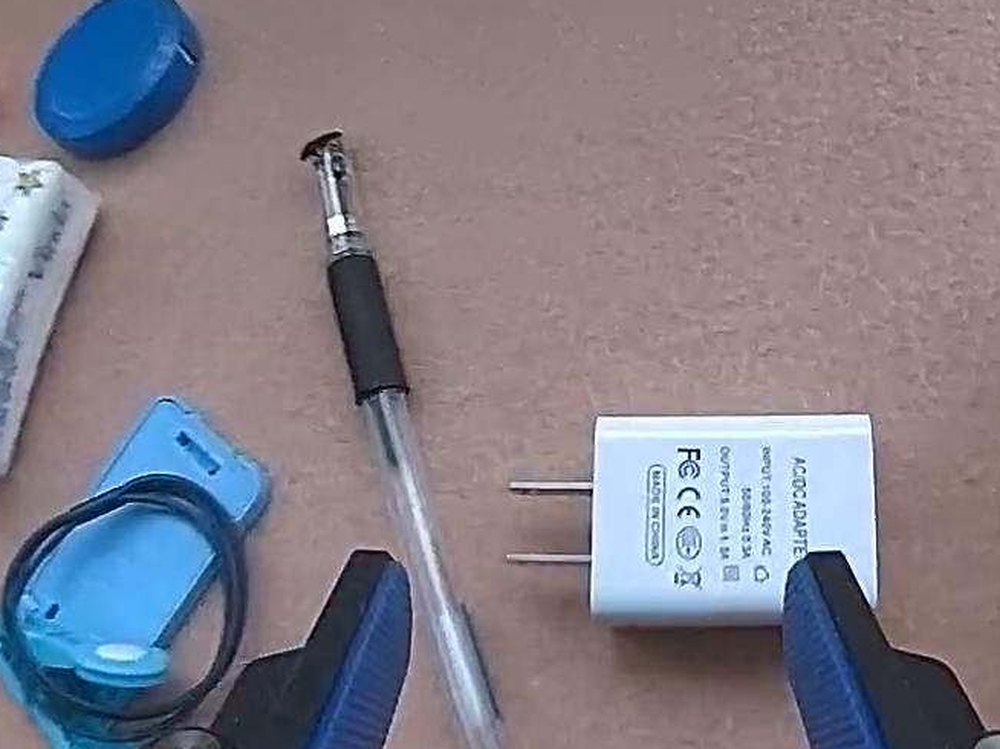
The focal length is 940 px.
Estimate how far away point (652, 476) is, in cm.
15.2
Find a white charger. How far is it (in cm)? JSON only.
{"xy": [734, 515], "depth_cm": 14.9}
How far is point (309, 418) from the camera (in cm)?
18.9
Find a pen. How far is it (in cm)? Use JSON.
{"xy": [404, 477], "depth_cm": 17.6}
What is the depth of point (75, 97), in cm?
21.6
